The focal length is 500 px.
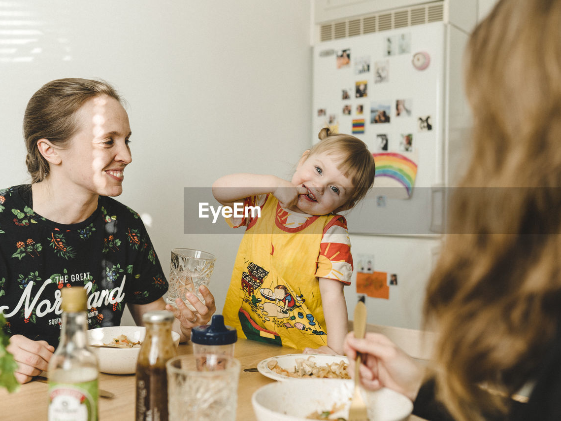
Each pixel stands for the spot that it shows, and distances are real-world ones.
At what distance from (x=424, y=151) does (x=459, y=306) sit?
2.09m

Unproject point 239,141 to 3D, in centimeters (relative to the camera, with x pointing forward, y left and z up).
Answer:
(253, 21, 35)

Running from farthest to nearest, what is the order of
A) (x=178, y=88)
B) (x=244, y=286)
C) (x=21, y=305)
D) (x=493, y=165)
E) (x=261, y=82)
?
(x=261, y=82)
(x=178, y=88)
(x=244, y=286)
(x=21, y=305)
(x=493, y=165)

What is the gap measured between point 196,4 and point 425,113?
122 cm

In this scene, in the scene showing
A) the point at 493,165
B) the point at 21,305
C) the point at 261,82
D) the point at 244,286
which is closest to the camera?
the point at 493,165

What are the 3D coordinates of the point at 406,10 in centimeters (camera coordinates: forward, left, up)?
(260, -65, 104)

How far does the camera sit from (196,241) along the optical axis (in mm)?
2332

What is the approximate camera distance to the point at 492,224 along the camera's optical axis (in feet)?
1.77

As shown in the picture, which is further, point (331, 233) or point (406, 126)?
point (406, 126)

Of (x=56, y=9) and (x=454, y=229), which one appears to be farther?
(x=56, y=9)

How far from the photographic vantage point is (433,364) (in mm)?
601

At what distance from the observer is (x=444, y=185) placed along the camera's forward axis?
2498 mm

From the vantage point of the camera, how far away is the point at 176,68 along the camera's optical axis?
7.24ft

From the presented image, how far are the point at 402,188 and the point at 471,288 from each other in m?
2.10

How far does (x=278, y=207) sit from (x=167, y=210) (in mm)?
748

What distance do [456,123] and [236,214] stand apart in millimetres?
1509

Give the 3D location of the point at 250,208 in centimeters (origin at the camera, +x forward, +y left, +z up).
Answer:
(159, 10, 1)

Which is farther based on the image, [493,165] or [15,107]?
[15,107]

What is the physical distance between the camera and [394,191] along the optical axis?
2.62 metres

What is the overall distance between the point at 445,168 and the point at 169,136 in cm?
136

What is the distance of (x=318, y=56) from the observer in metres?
2.93

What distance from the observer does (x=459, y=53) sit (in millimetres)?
2588

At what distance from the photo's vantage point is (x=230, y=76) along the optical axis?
2.47 m
